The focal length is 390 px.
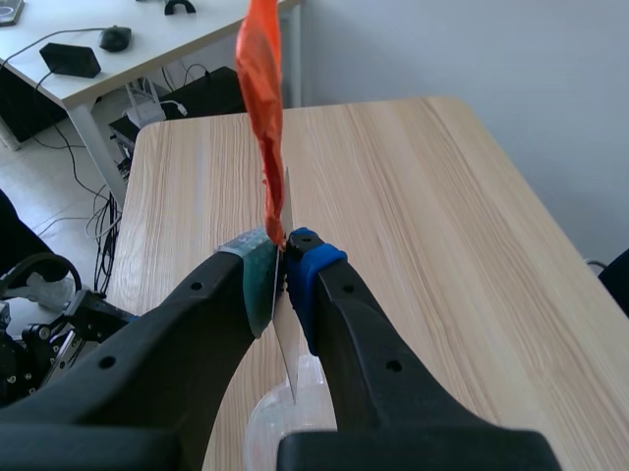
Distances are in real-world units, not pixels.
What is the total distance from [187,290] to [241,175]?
535 millimetres

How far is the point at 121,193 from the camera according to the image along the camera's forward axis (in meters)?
0.965

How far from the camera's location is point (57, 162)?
1.723 metres

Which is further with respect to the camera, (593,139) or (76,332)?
(593,139)

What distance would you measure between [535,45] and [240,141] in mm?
563

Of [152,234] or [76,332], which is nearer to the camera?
[76,332]

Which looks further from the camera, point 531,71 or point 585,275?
point 531,71

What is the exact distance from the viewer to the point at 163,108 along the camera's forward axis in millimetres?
1129

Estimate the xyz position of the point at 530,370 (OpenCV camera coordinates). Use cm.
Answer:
(22.7, 14.9, 41.3)

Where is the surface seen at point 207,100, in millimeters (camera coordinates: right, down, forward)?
(-337, -397, 1143)

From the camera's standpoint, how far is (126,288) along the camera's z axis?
0.472 metres

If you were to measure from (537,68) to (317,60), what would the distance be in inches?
25.56

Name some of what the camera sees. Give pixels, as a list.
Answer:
- orange-red tag (260, 108)

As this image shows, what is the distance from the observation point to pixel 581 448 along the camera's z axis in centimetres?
36.5

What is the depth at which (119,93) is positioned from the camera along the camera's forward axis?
2059mm

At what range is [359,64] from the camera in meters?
1.050

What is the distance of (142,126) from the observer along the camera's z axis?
106.4cm

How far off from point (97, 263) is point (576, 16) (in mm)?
1511
